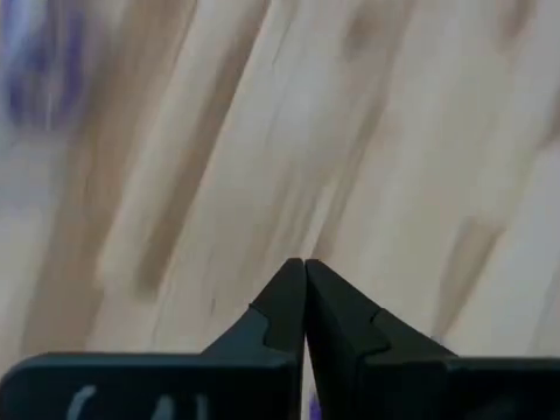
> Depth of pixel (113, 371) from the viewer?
1.3 in
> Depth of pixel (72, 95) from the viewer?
10.1 in
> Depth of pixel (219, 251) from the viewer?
10.5 in
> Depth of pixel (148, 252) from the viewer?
10.3 in
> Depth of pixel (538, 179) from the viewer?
11.5 in
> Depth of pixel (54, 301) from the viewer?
10.0 in
